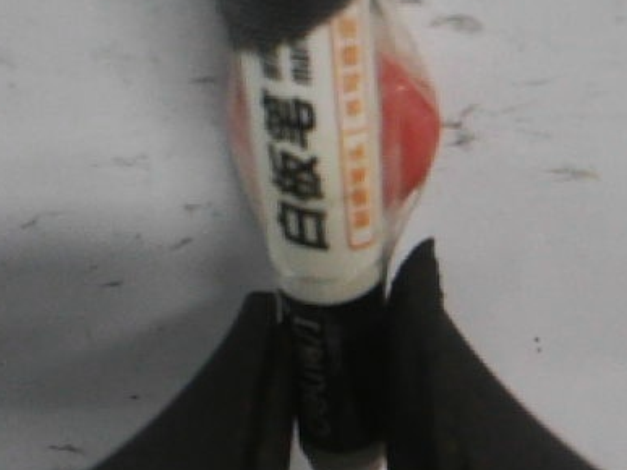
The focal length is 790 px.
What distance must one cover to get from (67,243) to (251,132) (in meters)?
0.055

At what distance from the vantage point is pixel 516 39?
109 millimetres

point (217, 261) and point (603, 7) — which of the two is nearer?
point (603, 7)

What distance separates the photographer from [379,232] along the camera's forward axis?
0.104 meters

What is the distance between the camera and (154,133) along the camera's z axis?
123mm

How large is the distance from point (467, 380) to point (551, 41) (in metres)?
0.049

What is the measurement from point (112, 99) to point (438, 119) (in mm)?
49

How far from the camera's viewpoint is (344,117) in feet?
0.303

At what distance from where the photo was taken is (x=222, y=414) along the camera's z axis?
8.7 centimetres

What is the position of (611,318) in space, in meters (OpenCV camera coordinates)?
(0.051, 0.014, 0.135)

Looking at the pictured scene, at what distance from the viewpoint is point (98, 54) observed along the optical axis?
11.7cm

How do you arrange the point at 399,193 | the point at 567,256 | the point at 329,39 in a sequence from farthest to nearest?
1. the point at 567,256
2. the point at 399,193
3. the point at 329,39

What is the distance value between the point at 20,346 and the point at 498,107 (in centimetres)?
9.7

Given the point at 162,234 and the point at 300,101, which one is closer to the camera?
the point at 300,101

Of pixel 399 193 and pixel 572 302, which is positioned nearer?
pixel 399 193

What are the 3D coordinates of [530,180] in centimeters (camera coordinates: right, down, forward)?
(3.4, -0.8, 12.2)

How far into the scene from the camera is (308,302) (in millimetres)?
106

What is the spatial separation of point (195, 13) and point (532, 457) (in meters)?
0.073

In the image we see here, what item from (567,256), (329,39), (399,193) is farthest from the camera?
(567,256)

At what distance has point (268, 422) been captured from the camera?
0.300 ft

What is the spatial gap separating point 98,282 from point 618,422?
0.319 ft

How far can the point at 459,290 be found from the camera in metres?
0.135

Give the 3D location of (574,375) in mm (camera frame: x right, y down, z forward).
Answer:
(47, 25, 143)
